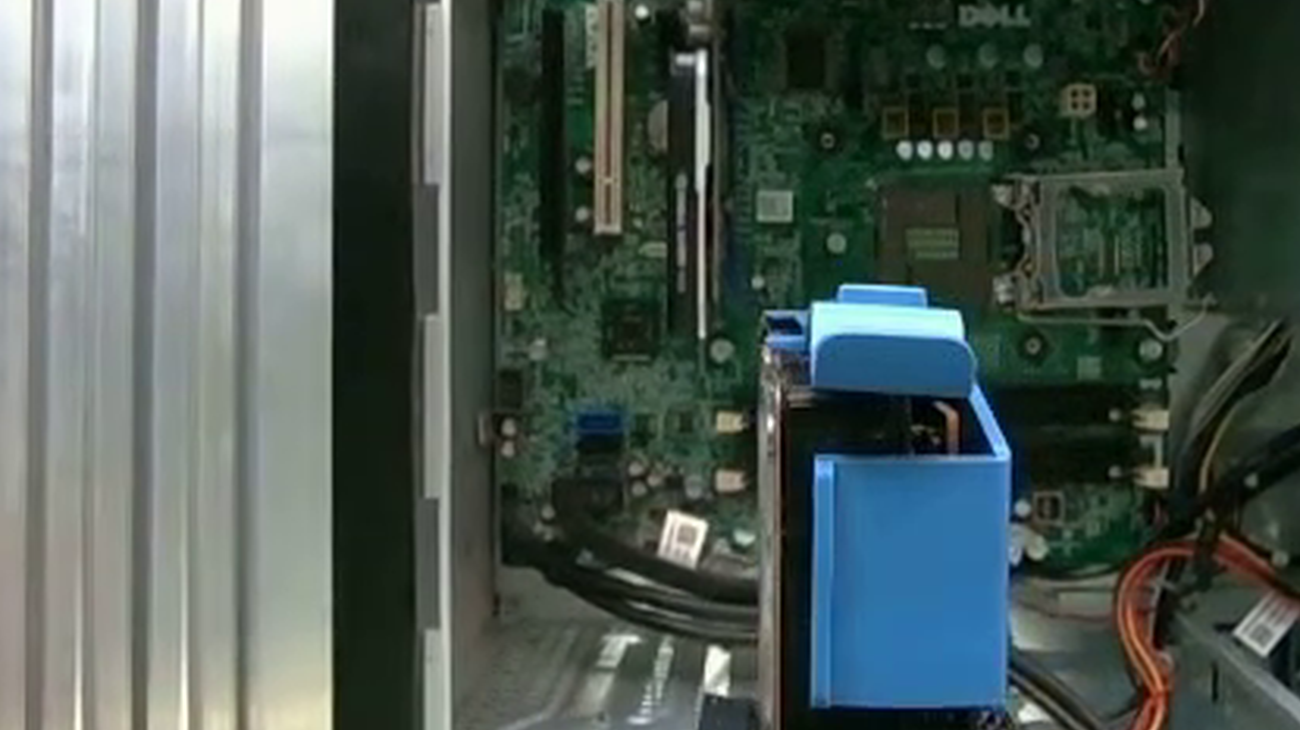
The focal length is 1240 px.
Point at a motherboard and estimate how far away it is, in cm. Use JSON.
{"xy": [753, 123], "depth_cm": 45.3}
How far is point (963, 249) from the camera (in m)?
0.449
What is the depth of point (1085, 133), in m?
0.453
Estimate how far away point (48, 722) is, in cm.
46.1
